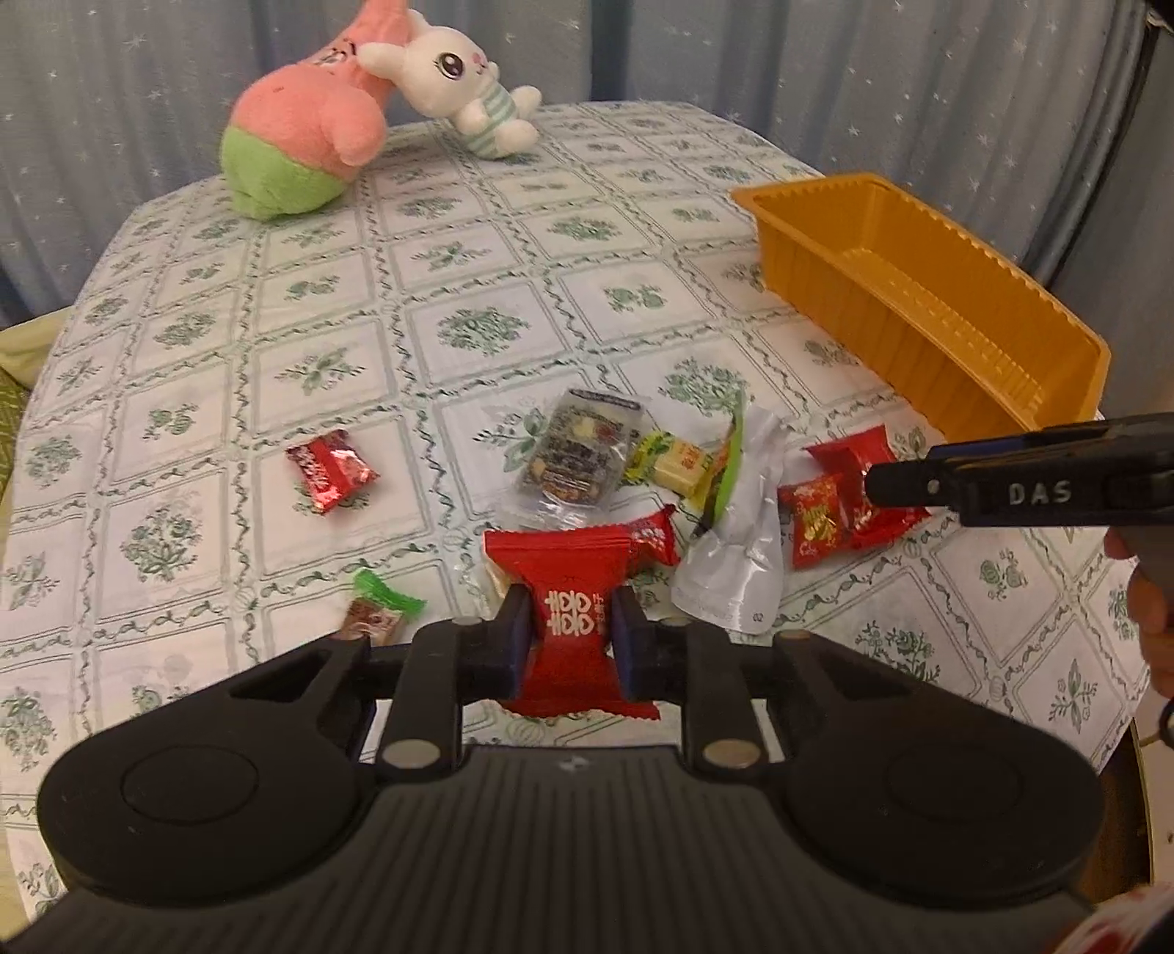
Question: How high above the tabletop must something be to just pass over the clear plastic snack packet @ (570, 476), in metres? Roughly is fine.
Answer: 0.02 meters

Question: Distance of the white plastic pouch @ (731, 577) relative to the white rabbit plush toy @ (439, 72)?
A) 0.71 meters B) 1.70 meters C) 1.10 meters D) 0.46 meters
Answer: D) 0.46 meters

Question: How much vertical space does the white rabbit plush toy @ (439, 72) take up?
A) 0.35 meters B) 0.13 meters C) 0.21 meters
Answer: B) 0.13 meters

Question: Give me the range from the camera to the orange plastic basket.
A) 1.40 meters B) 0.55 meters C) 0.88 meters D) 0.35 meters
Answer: D) 0.35 meters

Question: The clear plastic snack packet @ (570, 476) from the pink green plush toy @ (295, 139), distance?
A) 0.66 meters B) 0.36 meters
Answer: B) 0.36 meters

